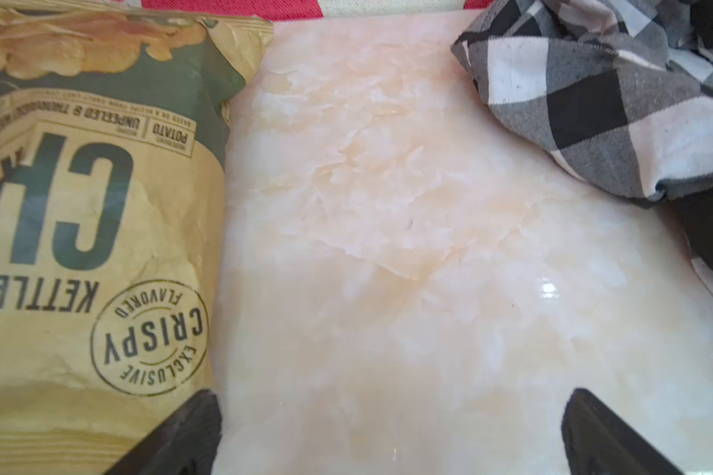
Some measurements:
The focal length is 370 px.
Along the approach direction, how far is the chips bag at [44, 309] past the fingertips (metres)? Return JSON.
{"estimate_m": 0.049}
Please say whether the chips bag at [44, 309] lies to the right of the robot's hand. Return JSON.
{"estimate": false}
